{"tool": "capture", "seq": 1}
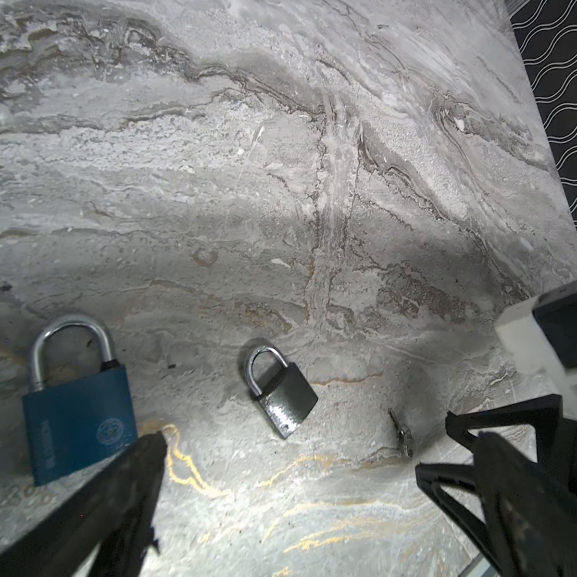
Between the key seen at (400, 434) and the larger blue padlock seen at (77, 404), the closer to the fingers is the larger blue padlock.
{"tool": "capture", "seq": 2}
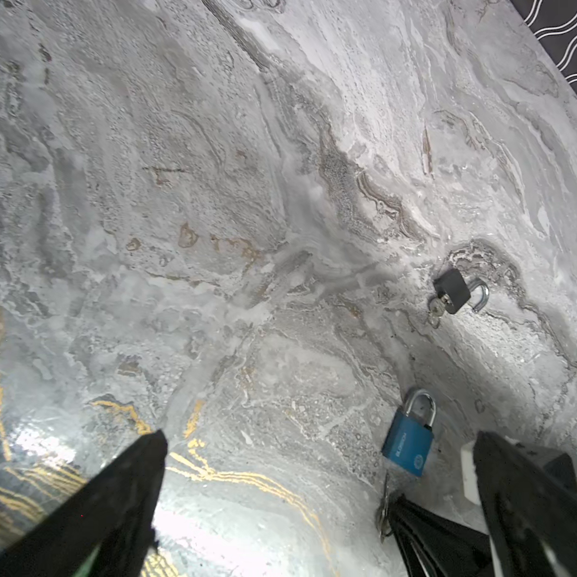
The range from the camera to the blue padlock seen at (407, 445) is 0.259 m.
